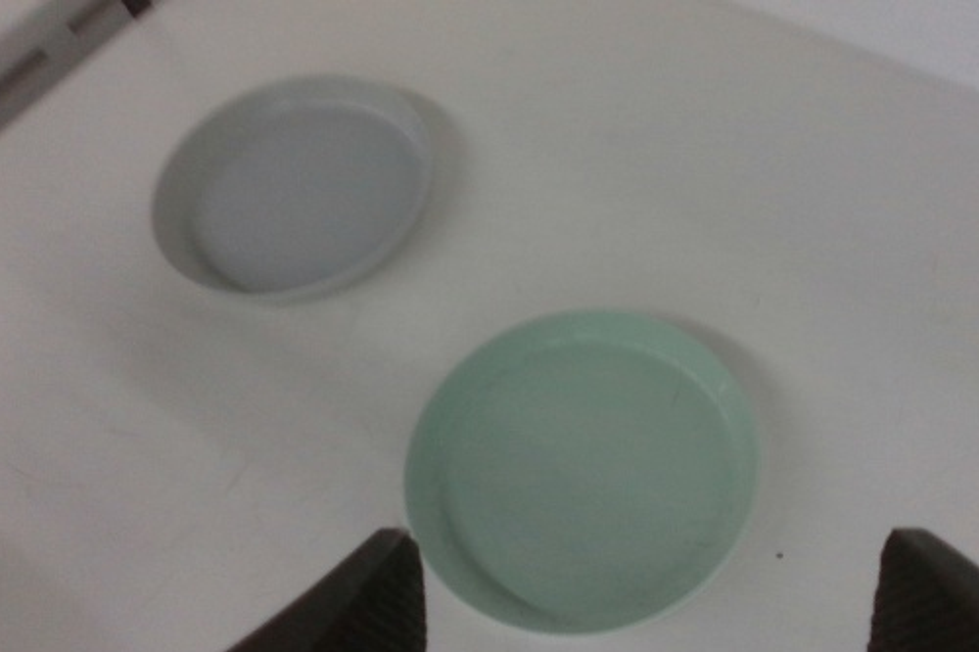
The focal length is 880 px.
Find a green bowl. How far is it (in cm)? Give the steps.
Location: (586, 470)
Endpoints: (404, 472), (756, 472)
Apparent size = 756 − 404 = 352 px
Physical size ≈ 18.3 cm
Depth = focal length × physical size / apparent size = 880 × 18.3 / 352 = 45.8 cm
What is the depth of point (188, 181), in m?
0.613
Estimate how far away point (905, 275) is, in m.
0.512
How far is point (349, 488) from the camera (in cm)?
48.4
